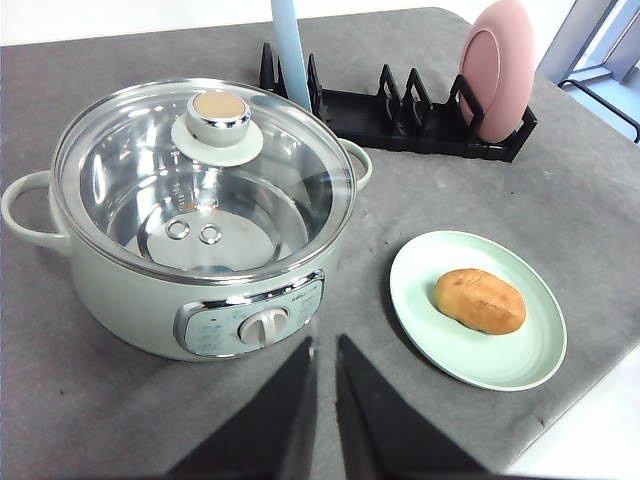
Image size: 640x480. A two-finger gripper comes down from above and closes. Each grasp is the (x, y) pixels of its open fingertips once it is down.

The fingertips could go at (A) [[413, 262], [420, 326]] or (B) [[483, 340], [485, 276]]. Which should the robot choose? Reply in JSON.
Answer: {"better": "B", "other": "misses"}

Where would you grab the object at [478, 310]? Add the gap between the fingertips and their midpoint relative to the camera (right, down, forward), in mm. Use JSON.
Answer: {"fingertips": [[453, 268], [465, 332]], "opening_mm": 86, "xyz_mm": [140, 66, 503]}

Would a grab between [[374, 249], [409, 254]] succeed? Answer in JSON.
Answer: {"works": false, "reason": "finger_hits_object"}

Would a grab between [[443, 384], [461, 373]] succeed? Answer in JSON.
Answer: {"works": false, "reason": "off_balance"}

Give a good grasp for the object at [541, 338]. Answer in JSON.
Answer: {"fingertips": [[375, 306], [414, 312]]}

